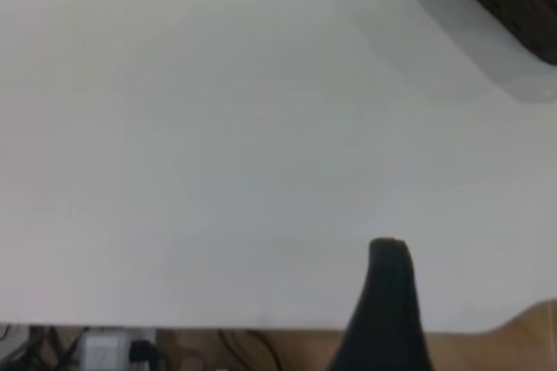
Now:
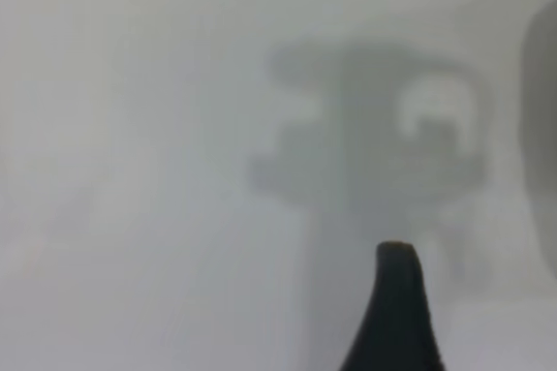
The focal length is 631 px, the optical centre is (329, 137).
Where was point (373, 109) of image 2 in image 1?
out of view
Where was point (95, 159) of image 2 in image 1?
[129, 3]
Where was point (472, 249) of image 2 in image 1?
[460, 108]
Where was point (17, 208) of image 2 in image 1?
[44, 36]
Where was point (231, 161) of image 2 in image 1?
[253, 17]
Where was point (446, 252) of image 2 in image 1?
[437, 109]
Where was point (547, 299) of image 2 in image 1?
[524, 156]
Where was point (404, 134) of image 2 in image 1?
[406, 10]
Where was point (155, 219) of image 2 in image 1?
[174, 58]
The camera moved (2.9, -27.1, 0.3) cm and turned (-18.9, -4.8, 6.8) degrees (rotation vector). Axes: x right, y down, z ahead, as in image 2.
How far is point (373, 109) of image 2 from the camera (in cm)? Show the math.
In image 1: out of view, so can't triangulate
Estimated depth ≈ 44.5 cm
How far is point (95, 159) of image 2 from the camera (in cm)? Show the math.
In image 1: (129, 3)
Lens distortion: small
With the camera's turn undone = (129, 3) rotated by (18.9, 4.8, -6.8) degrees = (135, -207)
Shift in y = -207 - 159 = -366 px
Pixels from centre = -207 - 137 = -344 px
Depth = (focal length * move down - pixels from centre * move ahead) / shift = (631 * (-27.1) - (-344) * 0.3) / (-366) = (-17100.1 - (-103.2)) / (-366) = -16996.9 / (-366) = 46.4 cm
